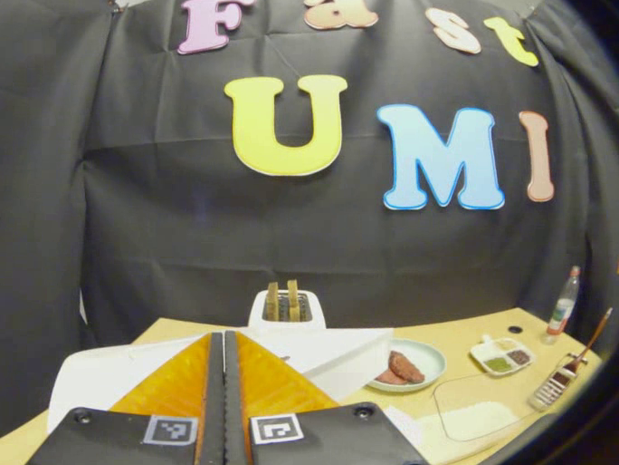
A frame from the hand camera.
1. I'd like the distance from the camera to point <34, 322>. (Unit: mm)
498 mm.
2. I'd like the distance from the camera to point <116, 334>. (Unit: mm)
796 mm.
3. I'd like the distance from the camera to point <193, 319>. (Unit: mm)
798 mm.
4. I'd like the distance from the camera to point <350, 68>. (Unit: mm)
742 mm.
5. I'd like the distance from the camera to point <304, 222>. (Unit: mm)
771 mm.
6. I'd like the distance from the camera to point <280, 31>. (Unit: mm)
736 mm.
